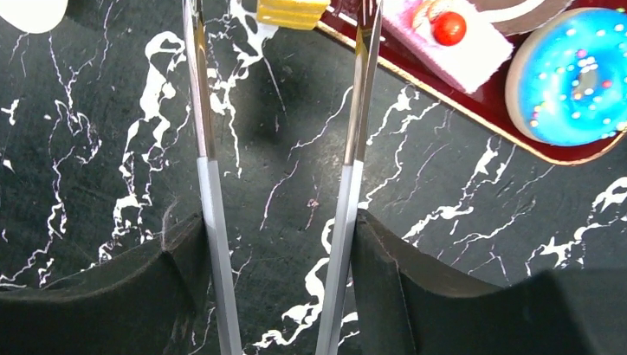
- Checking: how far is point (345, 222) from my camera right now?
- 13.0cm
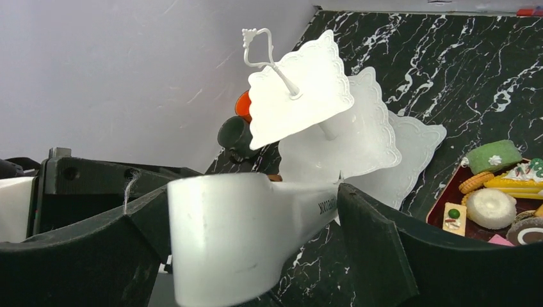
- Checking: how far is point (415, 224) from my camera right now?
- 8.6cm
